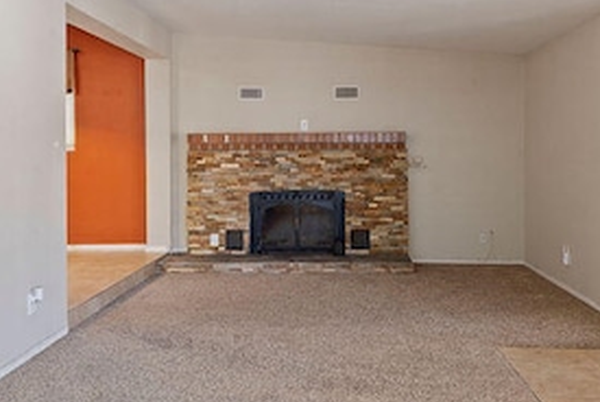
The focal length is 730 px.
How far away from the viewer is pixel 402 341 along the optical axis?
4.41 meters

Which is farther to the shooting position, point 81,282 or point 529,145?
point 529,145

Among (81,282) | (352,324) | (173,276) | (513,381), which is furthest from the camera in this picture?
(173,276)

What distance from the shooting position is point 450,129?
757 centimetres

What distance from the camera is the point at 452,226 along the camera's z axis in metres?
7.61

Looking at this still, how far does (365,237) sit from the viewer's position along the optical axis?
7.55 meters

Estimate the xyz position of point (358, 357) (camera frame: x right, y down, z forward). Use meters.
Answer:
(0.34, 0.88, 4.08)

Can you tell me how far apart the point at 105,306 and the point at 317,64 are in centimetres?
349

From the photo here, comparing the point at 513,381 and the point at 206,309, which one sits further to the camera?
the point at 206,309

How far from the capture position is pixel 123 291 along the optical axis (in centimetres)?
598

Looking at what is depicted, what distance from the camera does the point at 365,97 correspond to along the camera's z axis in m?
7.62

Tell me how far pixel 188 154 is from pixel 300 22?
201cm

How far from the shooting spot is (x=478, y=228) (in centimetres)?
758

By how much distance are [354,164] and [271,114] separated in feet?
3.36

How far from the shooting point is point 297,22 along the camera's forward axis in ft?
21.1

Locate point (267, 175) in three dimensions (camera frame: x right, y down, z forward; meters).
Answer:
(-0.33, -0.26, 7.58)

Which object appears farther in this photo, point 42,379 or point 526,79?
point 526,79

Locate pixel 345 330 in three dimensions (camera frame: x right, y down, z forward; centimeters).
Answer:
(30, 84, 471)

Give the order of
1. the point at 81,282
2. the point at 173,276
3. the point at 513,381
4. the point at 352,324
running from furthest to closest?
1. the point at 173,276
2. the point at 81,282
3. the point at 352,324
4. the point at 513,381

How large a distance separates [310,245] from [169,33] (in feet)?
8.55

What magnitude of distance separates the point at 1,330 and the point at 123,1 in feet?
9.59

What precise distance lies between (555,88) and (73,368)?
4616 mm

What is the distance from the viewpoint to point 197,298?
586 cm
